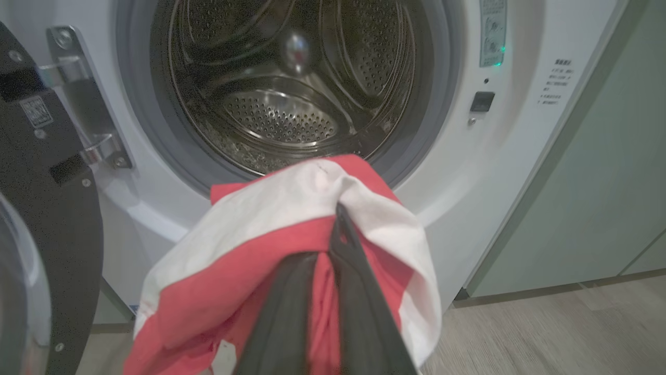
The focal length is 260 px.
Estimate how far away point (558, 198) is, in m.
0.378
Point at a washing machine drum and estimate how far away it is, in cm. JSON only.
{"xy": [302, 78], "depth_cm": 62.8}
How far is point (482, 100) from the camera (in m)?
0.284
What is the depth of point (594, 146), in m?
0.325
